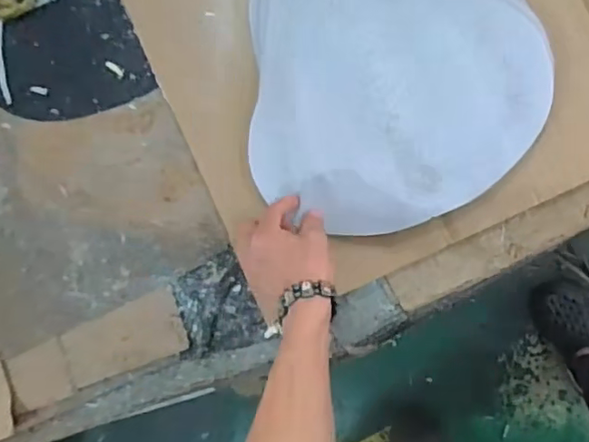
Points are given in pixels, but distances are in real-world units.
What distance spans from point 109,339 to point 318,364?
0.372 m

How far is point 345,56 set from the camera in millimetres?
614

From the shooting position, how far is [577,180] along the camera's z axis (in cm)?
56.0

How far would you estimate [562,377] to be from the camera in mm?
1221

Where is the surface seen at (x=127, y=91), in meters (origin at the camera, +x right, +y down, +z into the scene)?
(-0.200, -0.164, 0.763)

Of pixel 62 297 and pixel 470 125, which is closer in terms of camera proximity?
pixel 470 125

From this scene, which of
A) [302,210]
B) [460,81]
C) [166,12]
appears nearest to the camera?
[460,81]

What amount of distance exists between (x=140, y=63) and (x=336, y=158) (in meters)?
0.296

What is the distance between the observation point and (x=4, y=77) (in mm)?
800

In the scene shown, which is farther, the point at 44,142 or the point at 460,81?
the point at 44,142

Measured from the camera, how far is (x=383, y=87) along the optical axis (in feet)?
1.973

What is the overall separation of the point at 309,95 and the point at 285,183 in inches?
3.99

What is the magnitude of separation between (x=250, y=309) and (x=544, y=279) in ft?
2.629

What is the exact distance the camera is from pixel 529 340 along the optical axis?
4.109ft

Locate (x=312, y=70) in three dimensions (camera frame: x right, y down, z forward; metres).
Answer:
(0.024, -0.167, 0.628)

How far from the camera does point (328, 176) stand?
63.2cm

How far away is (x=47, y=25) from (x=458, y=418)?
113.2 centimetres

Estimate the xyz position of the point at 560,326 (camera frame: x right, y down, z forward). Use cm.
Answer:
(58.9, 23.5, 117.0)

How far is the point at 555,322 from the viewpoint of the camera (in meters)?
1.174

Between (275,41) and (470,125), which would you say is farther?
(275,41)

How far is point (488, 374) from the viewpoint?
1.290 meters

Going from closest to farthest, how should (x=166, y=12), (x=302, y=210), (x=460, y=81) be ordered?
(x=460, y=81) < (x=302, y=210) < (x=166, y=12)

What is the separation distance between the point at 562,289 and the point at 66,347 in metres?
0.957
